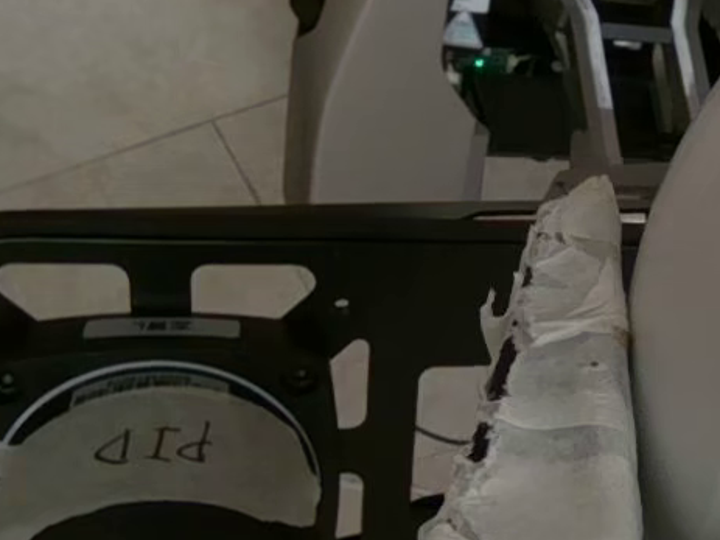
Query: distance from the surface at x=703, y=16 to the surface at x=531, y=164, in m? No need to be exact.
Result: ~0.28 m
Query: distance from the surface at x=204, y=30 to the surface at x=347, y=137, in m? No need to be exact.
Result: ~0.29 m
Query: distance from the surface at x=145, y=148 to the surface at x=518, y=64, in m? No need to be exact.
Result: ~0.47 m
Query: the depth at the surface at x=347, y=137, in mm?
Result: ~986 mm
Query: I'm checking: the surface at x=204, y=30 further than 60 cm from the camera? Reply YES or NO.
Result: YES
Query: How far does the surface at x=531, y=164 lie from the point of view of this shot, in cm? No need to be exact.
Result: ~120 cm
